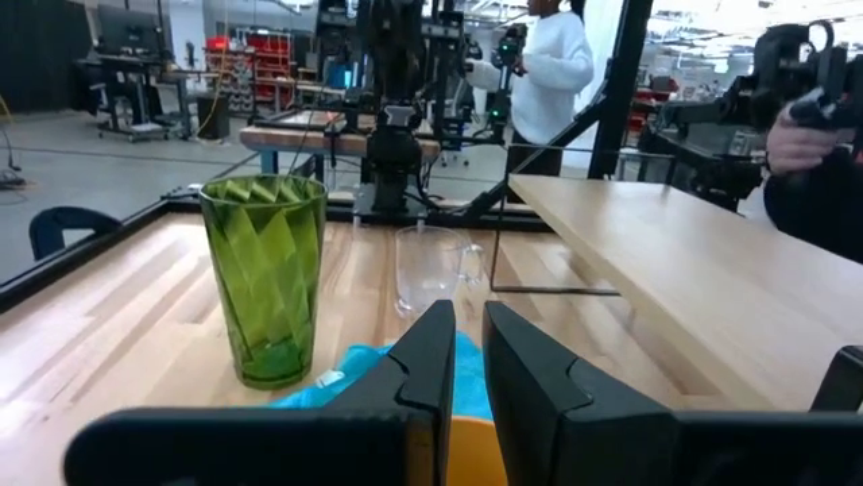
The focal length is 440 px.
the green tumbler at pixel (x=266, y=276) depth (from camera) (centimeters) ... 32
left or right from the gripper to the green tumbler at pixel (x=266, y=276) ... left
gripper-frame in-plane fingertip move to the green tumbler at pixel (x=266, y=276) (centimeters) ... left by 13; down by 7
